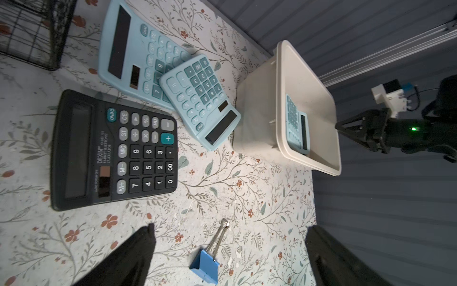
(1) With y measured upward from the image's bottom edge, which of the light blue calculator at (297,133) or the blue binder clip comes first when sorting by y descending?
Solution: the light blue calculator
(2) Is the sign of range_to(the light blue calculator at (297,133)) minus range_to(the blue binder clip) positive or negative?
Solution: positive
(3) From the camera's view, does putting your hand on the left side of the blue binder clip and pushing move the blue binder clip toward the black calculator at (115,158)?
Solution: no
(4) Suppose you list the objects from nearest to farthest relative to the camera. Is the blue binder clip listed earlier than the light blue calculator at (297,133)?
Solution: yes
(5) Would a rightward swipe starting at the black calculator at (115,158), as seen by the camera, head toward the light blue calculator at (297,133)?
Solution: yes
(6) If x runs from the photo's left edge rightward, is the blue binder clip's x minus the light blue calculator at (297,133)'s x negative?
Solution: yes
